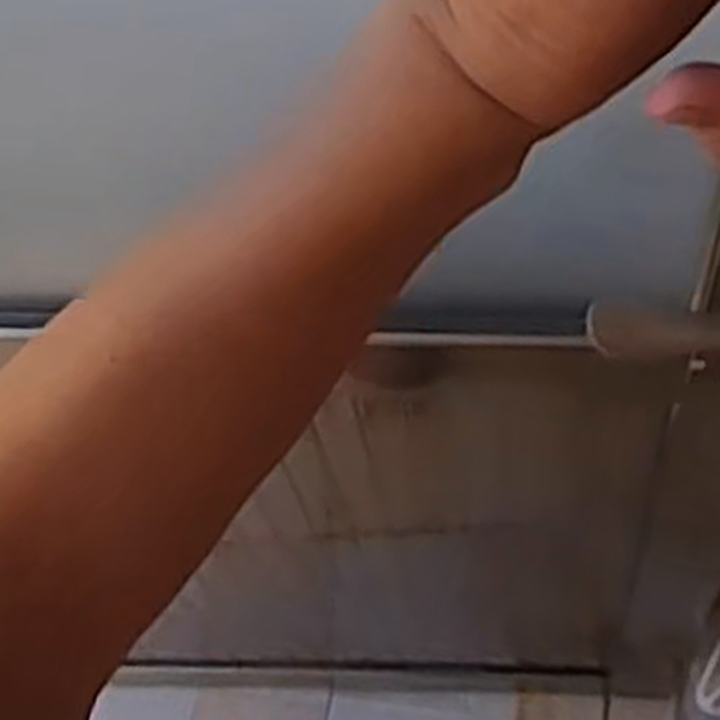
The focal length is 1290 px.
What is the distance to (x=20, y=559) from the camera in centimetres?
32.5

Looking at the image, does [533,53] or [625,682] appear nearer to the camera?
[533,53]

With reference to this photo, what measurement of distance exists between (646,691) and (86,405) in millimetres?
1229

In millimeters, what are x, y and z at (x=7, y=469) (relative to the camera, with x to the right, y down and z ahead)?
(-82, 25, 320)

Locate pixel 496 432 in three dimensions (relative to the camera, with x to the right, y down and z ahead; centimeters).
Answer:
(16.6, 8.6, 155.8)

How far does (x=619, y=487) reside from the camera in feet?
4.871

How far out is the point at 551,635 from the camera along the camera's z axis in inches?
59.69

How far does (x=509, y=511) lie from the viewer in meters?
1.549

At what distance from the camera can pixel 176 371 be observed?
12.62 inches

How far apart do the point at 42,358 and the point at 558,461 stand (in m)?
1.235

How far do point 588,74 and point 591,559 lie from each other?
1245mm

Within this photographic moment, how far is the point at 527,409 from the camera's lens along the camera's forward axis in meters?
1.542

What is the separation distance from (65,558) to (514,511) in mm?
1253

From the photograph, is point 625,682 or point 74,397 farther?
point 625,682

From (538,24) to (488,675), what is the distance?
4.115 ft

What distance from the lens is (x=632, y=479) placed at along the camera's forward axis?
4.843 feet

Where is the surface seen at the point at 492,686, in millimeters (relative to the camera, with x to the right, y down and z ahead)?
(149, 360, 1465)

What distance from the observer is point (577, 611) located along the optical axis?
1.502m

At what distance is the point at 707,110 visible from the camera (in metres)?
0.282

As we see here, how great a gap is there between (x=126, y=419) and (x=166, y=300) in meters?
0.030
